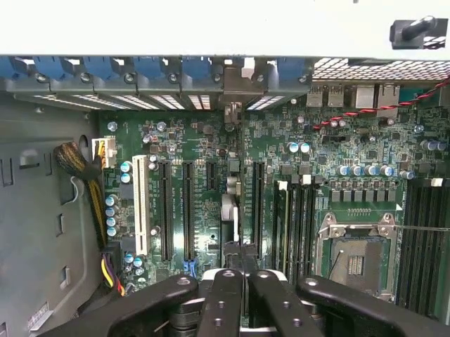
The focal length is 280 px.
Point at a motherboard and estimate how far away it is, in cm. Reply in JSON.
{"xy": [308, 196], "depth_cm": 24.8}
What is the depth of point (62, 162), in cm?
17.1
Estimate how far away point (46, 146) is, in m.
0.171
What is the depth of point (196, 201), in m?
0.248
